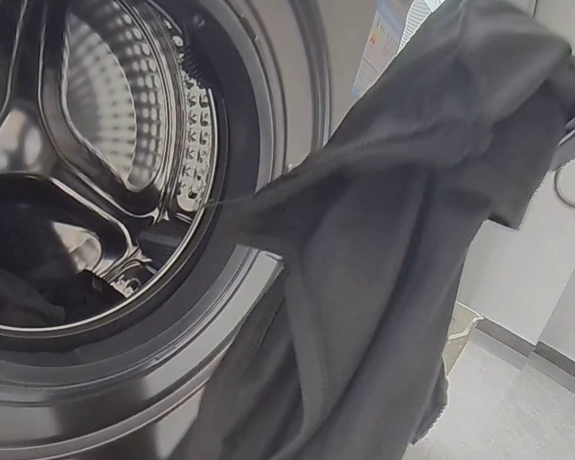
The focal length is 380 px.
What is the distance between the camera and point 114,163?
21.01 inches

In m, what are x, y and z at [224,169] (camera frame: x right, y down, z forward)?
(-0.060, -0.060, 0.373)

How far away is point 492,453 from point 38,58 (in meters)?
1.292

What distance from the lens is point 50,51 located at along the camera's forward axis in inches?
16.02

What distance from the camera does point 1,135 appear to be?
38.1 cm

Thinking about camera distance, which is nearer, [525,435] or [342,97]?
[342,97]

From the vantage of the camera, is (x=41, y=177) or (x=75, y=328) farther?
(x=41, y=177)

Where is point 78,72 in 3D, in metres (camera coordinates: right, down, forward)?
(-0.256, -0.218, 0.449)

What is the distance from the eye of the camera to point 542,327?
82.16 inches

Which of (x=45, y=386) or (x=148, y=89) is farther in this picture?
(x=148, y=89)

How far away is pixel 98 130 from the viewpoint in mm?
495

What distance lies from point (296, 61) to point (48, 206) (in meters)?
0.365

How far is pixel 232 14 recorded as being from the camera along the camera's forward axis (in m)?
0.267

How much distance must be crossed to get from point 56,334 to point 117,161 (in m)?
0.315

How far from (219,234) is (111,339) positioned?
0.475 ft

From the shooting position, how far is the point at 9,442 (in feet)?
0.687

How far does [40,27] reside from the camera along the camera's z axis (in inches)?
15.41
